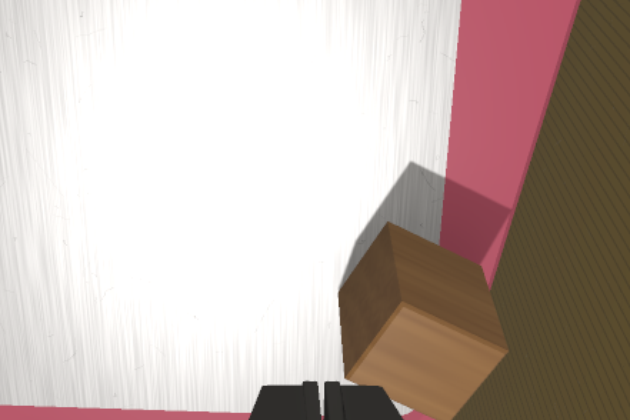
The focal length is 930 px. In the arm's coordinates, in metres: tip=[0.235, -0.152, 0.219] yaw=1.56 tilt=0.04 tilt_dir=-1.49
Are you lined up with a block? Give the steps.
Block: pixel (419, 325)
Going straight down, the gripper lands at: (303, 13)
Offset right in the image ≈ 0.036 m
Offset up in the image ≈ -0.083 m
Image right, in the arm's axes = (cos(yaw), sin(yaw)) = (cos(1.56), sin(1.56)) = (0.011, 1.000)
Image up, in the arm's axes = (-sin(yaw), cos(yaw)) = (-1.000, 0.011)
Move = offset right × image right + offset up × image up = 0.036 × (0.011, 1.000) + (-0.083) × (-1.000, 0.011) = (0.083, 0.035) m
New position = tip + move = (0.235, -0.152) + (0.083, 0.035) = (0.318, -0.117) m
Distance to move = √(0.083² + 0.035²) = 0.090 m
Lined up (within 0.02 m)? 0.090 ≥ 0.02, so no
